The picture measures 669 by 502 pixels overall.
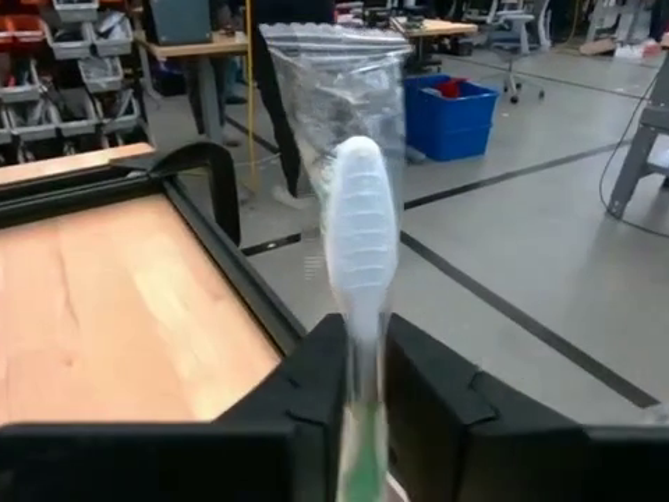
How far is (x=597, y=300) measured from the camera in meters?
1.700

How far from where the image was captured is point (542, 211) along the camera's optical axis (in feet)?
7.536

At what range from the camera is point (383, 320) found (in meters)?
0.098

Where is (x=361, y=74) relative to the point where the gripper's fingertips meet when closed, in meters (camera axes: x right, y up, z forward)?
(0.001, 0.064, 0.004)

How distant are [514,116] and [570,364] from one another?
2715 mm

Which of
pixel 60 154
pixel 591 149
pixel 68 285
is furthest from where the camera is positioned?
pixel 591 149

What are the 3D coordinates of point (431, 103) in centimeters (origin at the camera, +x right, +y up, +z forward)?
(57.9, 88.4, 273.1)

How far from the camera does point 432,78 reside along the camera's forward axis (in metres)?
2.970

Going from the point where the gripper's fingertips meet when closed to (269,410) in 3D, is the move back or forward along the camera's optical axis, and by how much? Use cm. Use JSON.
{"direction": "back", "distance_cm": 4.9}

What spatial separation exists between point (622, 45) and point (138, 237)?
6.244m

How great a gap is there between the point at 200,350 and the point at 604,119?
4111 mm

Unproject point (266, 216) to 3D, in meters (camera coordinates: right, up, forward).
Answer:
(-0.334, 0.167, 2.198)

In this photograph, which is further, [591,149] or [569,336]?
[591,149]

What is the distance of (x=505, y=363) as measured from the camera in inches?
56.17

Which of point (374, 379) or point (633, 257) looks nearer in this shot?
point (374, 379)

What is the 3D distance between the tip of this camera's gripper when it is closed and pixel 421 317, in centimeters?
153.8

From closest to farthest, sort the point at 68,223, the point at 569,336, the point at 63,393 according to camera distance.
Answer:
the point at 63,393 → the point at 68,223 → the point at 569,336

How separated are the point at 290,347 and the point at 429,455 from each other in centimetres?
23.3

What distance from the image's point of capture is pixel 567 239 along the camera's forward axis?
2077mm

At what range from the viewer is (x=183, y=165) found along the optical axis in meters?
0.507

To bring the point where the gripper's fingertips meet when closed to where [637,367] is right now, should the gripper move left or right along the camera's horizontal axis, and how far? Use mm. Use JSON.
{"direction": "right", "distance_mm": 936}

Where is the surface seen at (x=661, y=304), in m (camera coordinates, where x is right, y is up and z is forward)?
(1.202, -0.198, 1.689)

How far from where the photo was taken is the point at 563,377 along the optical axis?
1384 mm

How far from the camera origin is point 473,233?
6.903 feet

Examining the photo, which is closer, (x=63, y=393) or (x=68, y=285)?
(x=63, y=393)

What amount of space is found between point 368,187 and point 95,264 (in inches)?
14.30

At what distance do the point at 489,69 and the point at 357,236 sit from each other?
4697 mm
